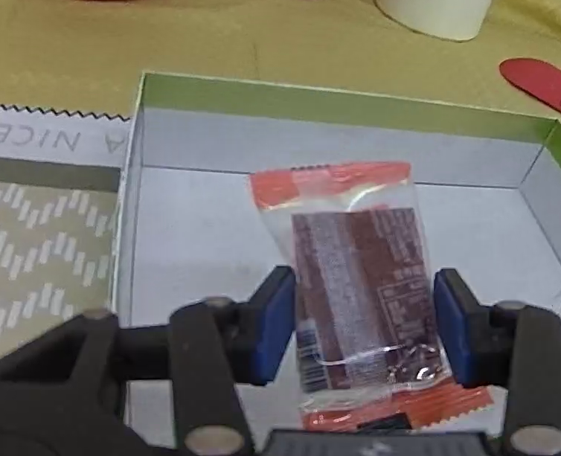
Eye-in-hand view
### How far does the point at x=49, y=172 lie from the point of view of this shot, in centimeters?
Close to 32.0 centimeters.

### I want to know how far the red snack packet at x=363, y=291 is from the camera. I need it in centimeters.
15.4 centimeters from the camera.

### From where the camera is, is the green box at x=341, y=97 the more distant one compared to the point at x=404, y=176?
Yes

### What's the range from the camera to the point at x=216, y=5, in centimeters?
Around 51.4 centimeters.

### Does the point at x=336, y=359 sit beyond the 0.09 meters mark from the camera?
Yes

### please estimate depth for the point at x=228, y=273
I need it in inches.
Maybe 11.6 inches.

